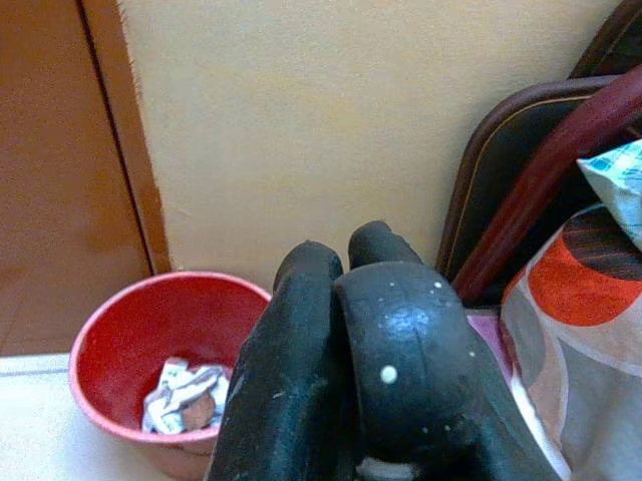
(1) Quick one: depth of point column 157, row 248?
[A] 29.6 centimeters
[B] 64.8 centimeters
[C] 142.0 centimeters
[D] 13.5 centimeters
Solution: B
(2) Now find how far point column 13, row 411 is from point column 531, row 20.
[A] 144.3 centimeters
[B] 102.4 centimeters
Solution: B
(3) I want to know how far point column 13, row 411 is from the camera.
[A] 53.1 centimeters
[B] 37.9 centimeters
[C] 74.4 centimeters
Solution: C
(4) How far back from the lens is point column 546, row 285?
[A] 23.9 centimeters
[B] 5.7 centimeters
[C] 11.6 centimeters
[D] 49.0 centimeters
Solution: D
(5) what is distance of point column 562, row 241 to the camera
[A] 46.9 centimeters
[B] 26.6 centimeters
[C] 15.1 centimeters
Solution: A
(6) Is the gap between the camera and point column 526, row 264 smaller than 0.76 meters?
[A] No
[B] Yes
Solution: B
